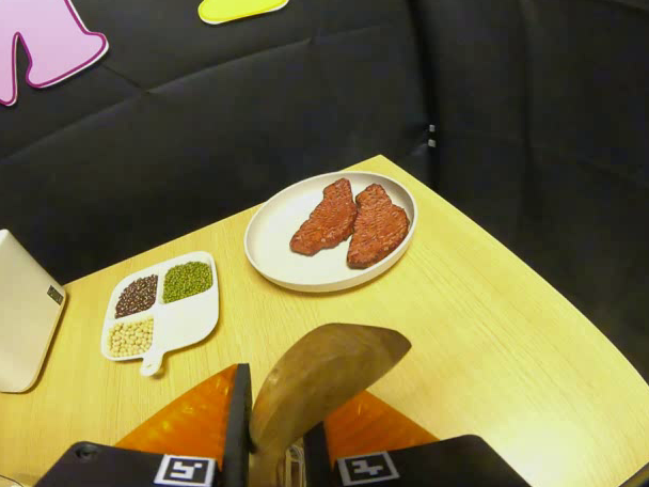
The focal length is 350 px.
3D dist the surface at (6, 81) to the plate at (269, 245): 52 cm
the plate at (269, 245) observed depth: 42 cm
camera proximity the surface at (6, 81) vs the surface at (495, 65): the surface at (6, 81)
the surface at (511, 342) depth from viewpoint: 25 cm
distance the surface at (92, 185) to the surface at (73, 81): 21 cm
